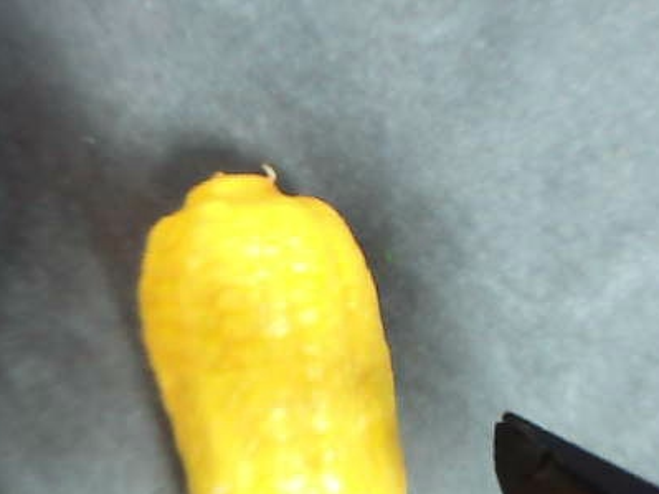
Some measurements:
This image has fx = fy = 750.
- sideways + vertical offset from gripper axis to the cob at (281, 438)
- 0.6 cm to the right, then 0.5 cm up
